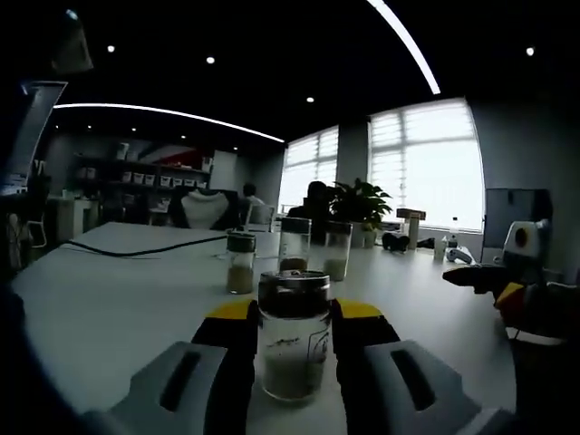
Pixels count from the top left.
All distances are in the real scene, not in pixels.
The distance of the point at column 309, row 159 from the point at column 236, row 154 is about 244 centimetres.
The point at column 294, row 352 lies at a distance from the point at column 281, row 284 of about 4 centimetres.
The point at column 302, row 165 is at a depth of 396 centimetres.
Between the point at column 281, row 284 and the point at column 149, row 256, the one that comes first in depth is the point at column 281, row 284.
